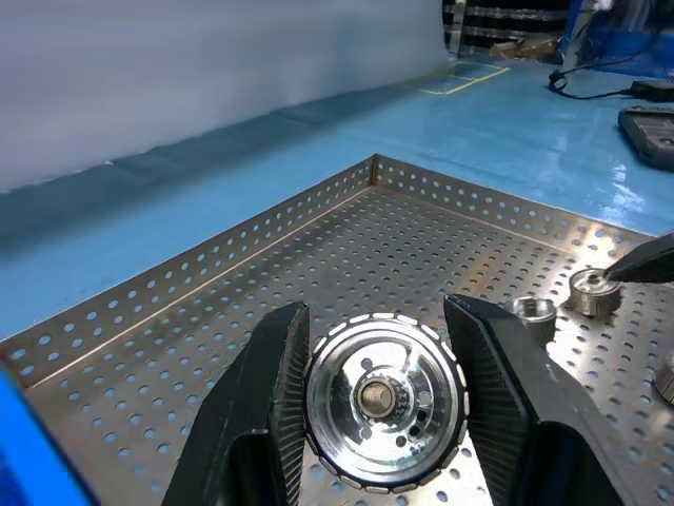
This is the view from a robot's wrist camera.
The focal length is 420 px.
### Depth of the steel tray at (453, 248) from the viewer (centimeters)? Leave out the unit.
37.5

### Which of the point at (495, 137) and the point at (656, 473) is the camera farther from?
point at (495, 137)

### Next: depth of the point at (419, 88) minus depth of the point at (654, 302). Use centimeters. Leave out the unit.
54.0

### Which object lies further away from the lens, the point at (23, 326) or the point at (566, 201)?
point at (566, 201)

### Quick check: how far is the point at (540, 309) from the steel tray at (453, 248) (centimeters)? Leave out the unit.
10.8

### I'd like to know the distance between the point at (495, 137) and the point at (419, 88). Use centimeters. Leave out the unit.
29.7

